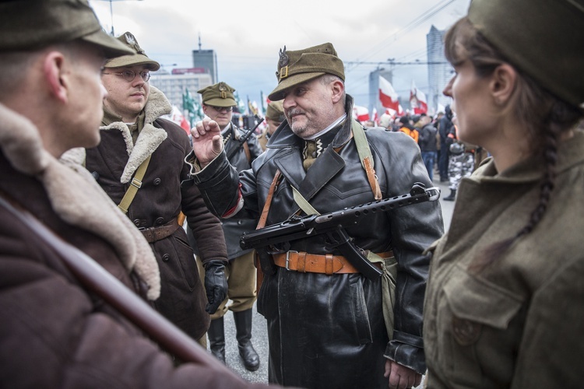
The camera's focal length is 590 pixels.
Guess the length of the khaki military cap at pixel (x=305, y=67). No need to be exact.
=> The span of the khaki military cap at pixel (x=305, y=67) along its longest direction is 0.3 m.
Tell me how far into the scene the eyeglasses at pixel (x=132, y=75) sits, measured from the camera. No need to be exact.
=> In this image, the depth of the eyeglasses at pixel (x=132, y=75) is roughly 2.3 m.
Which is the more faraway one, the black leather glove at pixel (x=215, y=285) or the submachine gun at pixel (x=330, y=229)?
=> Ranking the black leather glove at pixel (x=215, y=285) and the submachine gun at pixel (x=330, y=229) by depth, the farther comes out as the black leather glove.
